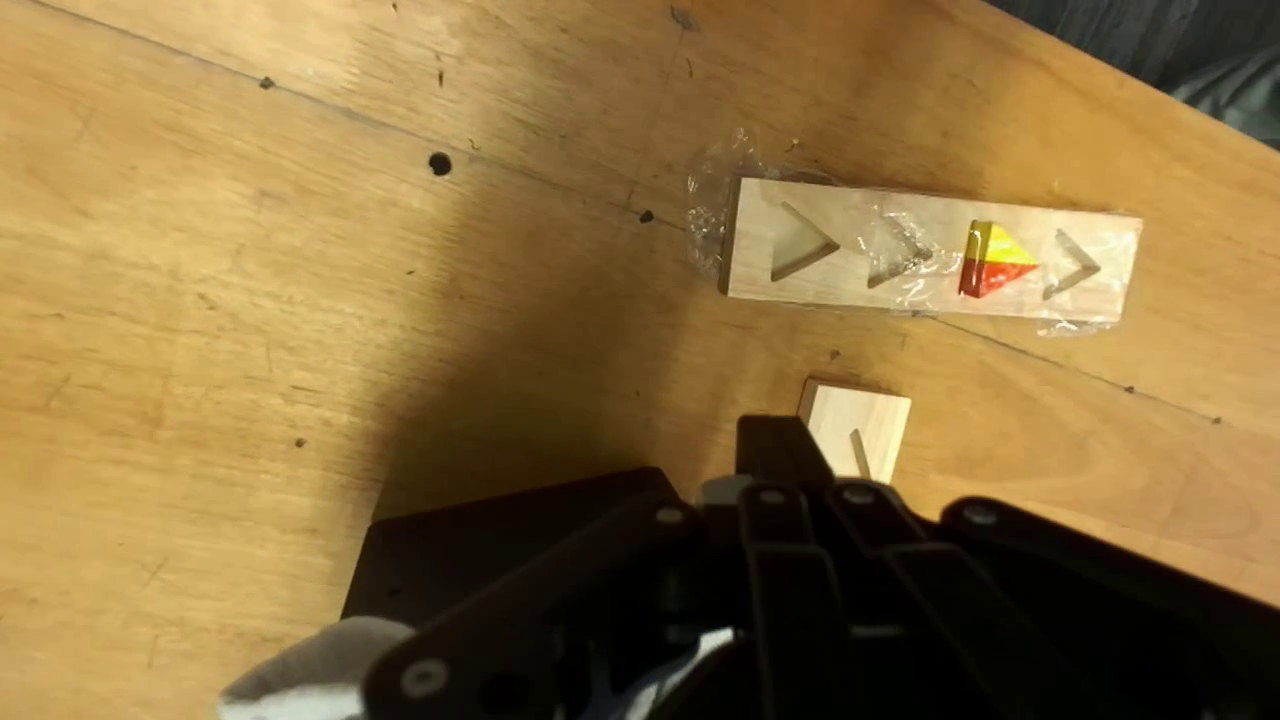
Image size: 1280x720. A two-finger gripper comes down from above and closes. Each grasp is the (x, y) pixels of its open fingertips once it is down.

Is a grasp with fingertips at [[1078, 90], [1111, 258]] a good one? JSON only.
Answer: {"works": false, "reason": "finger_hits_object"}

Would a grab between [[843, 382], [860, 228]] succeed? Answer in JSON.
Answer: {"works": false, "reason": "finger_hits_object"}

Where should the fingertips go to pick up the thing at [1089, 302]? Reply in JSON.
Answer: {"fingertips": [[920, 330], [953, 174]]}

